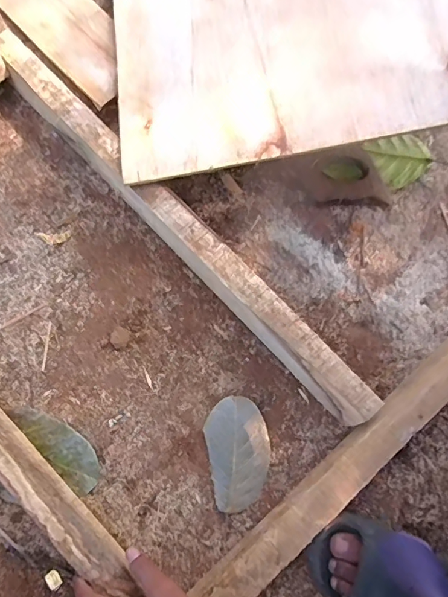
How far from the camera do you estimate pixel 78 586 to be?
1.344 feet

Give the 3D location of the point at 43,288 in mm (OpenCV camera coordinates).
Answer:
(-239, -11, 570)

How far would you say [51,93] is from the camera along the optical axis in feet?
1.942

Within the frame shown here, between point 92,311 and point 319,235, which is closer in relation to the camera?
point 92,311

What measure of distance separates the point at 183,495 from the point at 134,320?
0.229m

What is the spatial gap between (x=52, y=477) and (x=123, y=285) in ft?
0.842

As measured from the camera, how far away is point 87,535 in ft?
1.438

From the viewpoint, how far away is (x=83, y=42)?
2.186ft

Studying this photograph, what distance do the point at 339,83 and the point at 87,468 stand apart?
55.5cm

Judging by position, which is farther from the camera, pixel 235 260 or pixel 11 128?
pixel 11 128

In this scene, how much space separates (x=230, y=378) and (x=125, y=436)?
5.99 inches

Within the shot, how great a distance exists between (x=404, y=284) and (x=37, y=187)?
52.1 cm

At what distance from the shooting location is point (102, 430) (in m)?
0.524

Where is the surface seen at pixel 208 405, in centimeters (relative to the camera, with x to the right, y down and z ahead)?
(-2.1, 13.8, 55.1)

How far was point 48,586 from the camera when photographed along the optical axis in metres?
0.459

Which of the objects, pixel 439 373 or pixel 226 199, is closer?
pixel 439 373

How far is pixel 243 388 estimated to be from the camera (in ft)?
1.841

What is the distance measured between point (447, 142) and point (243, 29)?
32.9 cm

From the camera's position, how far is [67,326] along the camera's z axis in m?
0.560

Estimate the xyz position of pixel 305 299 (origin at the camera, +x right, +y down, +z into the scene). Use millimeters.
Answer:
(107, 4, 608)

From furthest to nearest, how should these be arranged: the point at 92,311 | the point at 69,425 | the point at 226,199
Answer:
the point at 226,199, the point at 92,311, the point at 69,425

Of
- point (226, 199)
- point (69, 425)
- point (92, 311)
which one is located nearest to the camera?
point (69, 425)

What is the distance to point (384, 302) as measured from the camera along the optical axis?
61.5 centimetres
